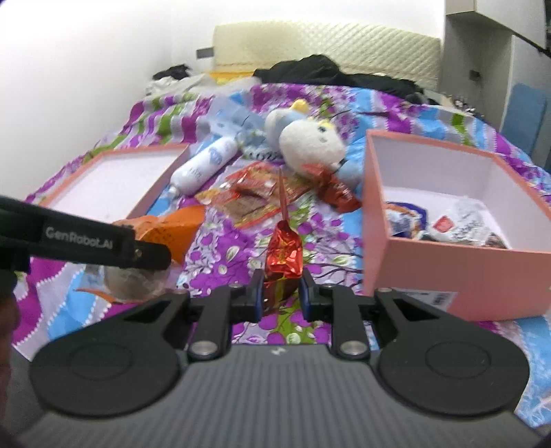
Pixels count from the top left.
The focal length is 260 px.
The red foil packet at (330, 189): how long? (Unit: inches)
4.6 inches.
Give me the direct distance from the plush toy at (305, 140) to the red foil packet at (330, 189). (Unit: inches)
3.8 inches.
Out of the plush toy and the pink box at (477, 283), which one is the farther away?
The plush toy.
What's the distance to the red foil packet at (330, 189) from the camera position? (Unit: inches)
17.6 inches.
